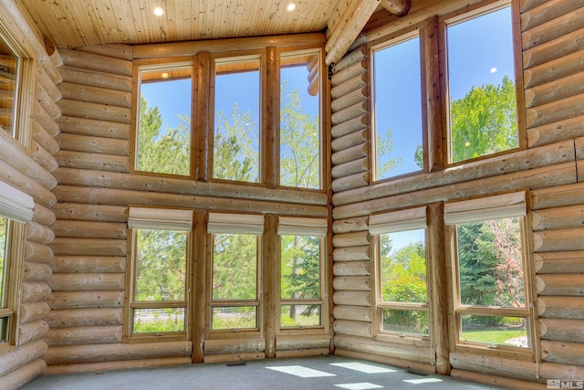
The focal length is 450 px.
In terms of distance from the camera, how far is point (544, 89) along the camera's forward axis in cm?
552

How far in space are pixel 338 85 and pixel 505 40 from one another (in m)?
2.92

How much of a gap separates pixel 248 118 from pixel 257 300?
307 centimetres

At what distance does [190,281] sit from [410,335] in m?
3.38

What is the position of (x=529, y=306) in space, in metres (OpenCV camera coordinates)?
(2.81, 1.32, 5.37)

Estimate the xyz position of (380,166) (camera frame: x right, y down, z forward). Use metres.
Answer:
(1.46, -0.46, 7.45)

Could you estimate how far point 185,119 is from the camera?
7.44 m

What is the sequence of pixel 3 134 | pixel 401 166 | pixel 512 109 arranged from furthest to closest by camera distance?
pixel 401 166, pixel 512 109, pixel 3 134

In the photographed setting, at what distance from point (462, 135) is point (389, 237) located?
6.23ft

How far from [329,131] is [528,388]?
496 cm

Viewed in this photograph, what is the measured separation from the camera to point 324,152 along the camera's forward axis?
8172 mm

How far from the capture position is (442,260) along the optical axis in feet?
20.6

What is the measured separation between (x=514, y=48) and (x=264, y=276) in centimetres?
488

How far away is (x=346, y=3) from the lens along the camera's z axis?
716cm

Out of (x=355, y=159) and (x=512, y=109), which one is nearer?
(x=512, y=109)

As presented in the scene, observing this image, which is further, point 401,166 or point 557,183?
point 401,166

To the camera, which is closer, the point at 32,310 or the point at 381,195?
the point at 32,310

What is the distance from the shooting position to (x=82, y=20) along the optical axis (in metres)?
6.10

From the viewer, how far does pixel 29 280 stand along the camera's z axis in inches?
219

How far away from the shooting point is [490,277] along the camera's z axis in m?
5.84

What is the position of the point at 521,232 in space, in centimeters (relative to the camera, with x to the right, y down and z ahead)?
(281, 46, 556)

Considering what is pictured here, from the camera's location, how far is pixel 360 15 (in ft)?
22.2

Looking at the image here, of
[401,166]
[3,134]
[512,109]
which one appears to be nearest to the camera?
[3,134]
